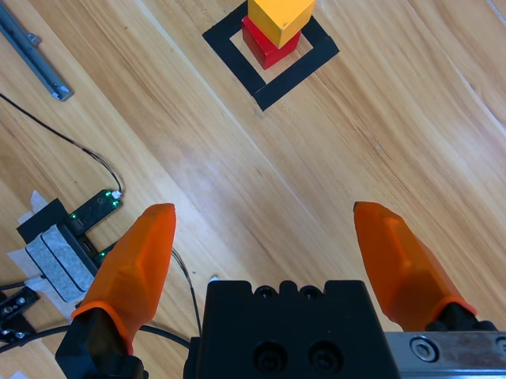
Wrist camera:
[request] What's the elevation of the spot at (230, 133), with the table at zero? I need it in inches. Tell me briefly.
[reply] Measured up from the table, the spot at (230, 133) is at 0.0 in.
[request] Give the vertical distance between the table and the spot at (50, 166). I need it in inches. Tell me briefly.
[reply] Relative to the table, the height of the spot at (50, 166) is 0.0 in.
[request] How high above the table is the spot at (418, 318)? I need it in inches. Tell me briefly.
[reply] The spot at (418, 318) is 9.1 in above the table.
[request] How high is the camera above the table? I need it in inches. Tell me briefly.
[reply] The lens's height over the table is 13.0 in.
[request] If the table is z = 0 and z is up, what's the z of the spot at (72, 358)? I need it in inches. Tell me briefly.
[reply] Measured up from the table, the spot at (72, 358) is at 10.2 in.
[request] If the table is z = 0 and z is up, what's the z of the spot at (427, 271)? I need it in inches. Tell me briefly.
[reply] Relative to the table, the height of the spot at (427, 271) is 9.2 in.
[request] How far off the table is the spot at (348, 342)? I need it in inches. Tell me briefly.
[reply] Measured up from the table, the spot at (348, 342) is at 10.4 in.
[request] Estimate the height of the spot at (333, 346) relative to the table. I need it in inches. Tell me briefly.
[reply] The spot at (333, 346) is 10.4 in above the table.
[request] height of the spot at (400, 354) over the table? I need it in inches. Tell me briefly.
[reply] Relative to the table, the height of the spot at (400, 354) is 10.2 in.
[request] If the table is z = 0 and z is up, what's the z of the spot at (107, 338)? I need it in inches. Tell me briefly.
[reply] Measured up from the table, the spot at (107, 338) is at 9.8 in.
